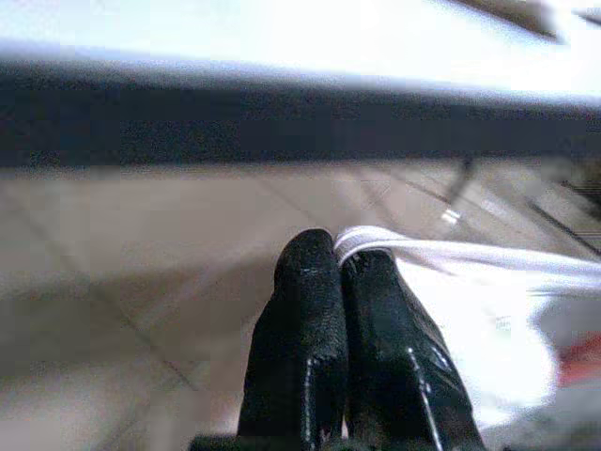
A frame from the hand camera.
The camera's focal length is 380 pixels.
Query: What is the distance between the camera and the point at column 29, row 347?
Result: About 80.2cm.
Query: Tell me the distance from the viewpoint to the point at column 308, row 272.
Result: About 7.3cm.
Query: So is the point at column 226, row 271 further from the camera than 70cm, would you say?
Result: Yes.
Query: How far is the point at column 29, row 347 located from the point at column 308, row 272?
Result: About 96.5cm.
